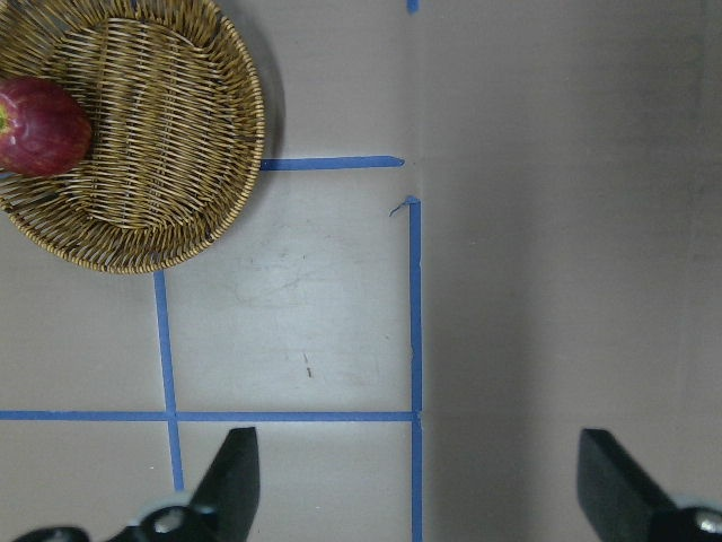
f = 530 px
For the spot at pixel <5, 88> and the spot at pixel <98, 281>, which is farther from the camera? The spot at pixel <98, 281>.
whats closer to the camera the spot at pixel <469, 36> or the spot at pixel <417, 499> The spot at pixel <469, 36>.
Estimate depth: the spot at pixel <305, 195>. Approximately 18.1 inches.
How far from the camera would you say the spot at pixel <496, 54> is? Approximately 17.0 inches.
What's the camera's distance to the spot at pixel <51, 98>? Approximately 15.9 inches.
